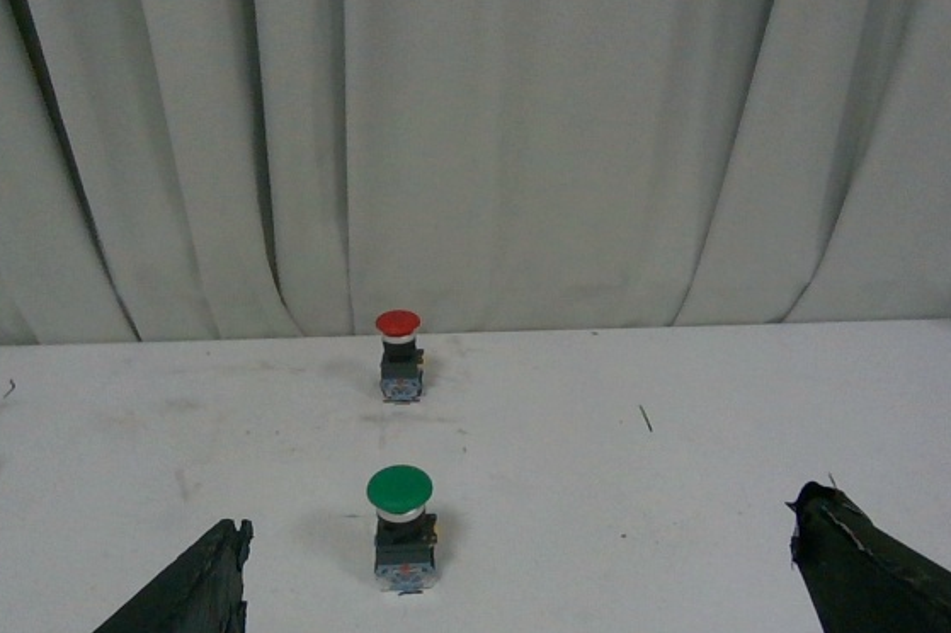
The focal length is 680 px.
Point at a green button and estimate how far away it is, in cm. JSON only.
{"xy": [400, 489], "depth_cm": 39.0}
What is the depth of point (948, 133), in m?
0.581
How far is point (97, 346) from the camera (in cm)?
71.7
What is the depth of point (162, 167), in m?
0.601
